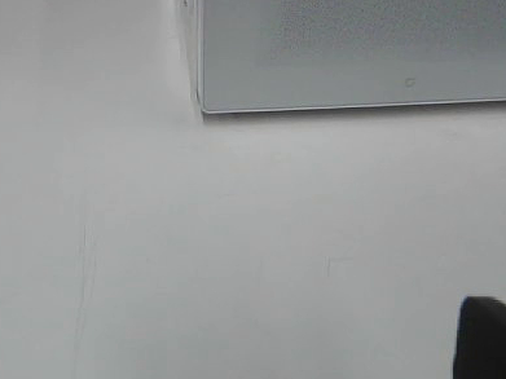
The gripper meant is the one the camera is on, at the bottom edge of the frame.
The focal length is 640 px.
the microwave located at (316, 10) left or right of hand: right
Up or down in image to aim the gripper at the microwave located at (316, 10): up
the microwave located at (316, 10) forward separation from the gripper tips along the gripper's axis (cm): 38.7
